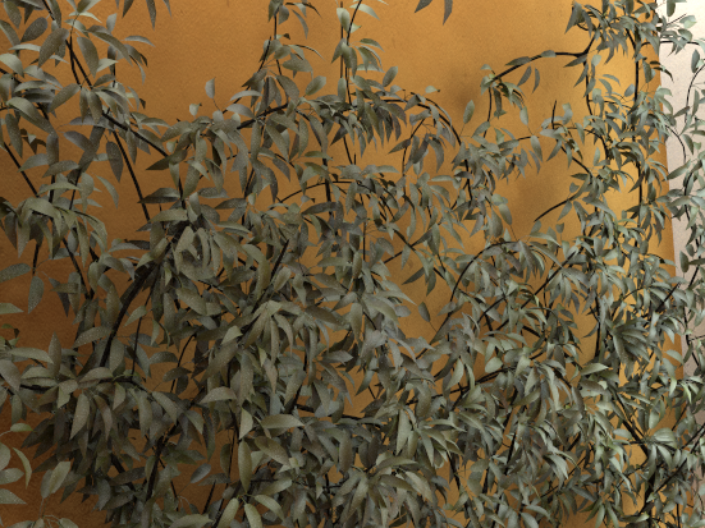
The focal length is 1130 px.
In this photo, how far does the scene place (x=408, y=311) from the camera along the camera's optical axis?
8.90 feet

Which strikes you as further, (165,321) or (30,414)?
(30,414)

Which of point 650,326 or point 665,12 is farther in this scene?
point 665,12

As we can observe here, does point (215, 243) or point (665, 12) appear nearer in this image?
point (215, 243)

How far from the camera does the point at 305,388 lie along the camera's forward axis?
8.03 ft

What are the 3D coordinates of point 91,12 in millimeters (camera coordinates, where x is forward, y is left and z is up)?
(2406, 539, 522)

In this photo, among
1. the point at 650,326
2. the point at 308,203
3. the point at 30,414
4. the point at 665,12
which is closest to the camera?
the point at 30,414

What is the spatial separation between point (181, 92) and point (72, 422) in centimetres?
79

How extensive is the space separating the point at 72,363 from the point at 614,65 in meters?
2.09

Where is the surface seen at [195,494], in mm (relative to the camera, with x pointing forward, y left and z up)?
(2499, 342, -503)

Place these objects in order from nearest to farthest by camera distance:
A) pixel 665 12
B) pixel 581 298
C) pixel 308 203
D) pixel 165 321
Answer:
pixel 165 321, pixel 308 203, pixel 581 298, pixel 665 12

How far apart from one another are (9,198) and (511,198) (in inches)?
57.0

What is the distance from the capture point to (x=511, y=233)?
318 cm

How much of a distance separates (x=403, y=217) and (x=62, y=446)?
1140 millimetres

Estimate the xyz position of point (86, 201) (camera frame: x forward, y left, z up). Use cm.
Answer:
(211, 48, 11)

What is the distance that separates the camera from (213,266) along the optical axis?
2.34 metres

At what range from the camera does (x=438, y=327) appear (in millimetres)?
2985

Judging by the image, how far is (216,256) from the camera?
2.18 metres

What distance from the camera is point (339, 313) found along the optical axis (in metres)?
2.78

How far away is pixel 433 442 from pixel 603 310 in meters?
0.90

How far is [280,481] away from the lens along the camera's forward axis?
2035 mm

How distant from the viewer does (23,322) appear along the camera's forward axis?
228 cm

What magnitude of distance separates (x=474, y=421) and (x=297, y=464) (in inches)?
19.7
